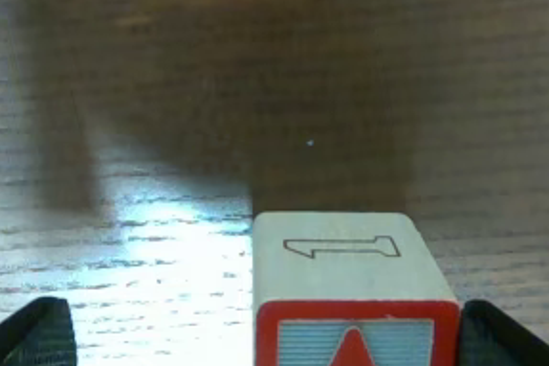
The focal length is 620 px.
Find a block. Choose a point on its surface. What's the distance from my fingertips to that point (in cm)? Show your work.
Where the fingertips would meet: pixel (250, 332), depth ≈ 9.5 cm
Block: pixel (356, 309), depth ≈ 8.9 cm
Ahead = object depth - fingertip depth = 8.9 - 9.5 = -0.6 cm
Right of the fingertips ≈ 1.5 cm
Down from the fingertips ≈ -0.6 cm
Total distance = √(ahead² + right² + down²) = √((-0.6)² + 1.5² + (-0.6)²) = 1.7 cm
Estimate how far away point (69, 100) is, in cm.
11.1
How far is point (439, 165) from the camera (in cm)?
11.6
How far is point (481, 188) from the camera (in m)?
0.12
